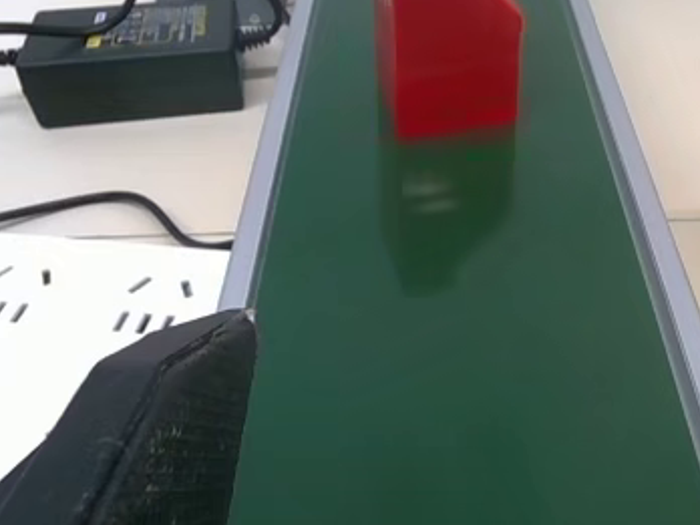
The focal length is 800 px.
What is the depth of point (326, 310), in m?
0.17
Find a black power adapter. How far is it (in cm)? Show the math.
Location: (169, 61)
Edge pixels: (19, 73), (237, 52)
Span in the image = sqrt((237 - 19)^2 + (73 - 52)^2) = 219 px
Physical span: about 9.1 cm
Distance = focal length * physical span / span in the image = 800 * 9.1 / 219 = 33.2 cm
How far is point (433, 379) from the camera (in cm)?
15.7
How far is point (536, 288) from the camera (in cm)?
17.6
